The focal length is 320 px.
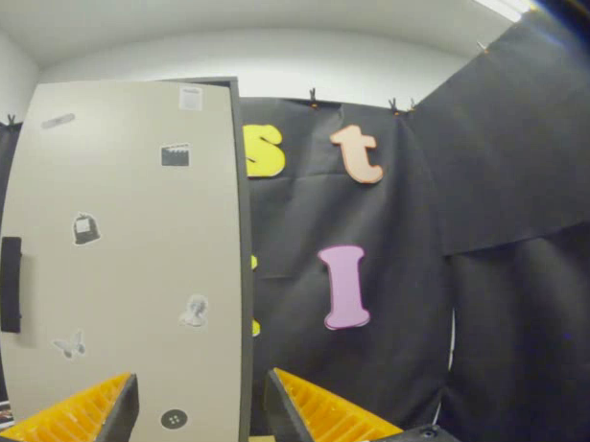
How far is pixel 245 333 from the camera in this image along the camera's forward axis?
0.417 m

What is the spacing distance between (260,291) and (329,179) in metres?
0.509

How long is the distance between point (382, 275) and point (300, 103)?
2.748 ft

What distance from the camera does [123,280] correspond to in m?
0.346

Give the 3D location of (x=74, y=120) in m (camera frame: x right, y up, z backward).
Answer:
(-0.321, 0.195, -0.364)

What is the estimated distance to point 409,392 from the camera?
888mm

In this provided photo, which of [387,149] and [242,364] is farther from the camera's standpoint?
[387,149]

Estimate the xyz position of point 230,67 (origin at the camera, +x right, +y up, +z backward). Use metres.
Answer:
(-0.255, 0.899, -1.381)

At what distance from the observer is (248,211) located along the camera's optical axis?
1.530ft

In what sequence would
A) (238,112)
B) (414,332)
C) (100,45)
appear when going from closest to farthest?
(238,112), (414,332), (100,45)

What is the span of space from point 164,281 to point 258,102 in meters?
1.058

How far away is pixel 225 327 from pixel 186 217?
0.624 feet

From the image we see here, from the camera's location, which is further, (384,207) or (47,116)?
(384,207)

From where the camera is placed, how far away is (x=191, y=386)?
35.7 centimetres

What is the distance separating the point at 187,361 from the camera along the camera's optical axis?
0.364 meters

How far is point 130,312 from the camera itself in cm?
34.0

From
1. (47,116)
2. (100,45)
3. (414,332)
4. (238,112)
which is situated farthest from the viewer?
(100,45)

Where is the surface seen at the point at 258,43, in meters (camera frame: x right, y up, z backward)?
(-0.103, 1.129, -1.460)

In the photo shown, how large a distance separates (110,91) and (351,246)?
2.792ft

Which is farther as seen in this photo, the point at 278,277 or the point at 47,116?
the point at 278,277

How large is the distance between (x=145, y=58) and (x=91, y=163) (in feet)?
5.515

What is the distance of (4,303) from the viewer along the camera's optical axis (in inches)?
9.12

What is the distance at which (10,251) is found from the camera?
10.04 inches
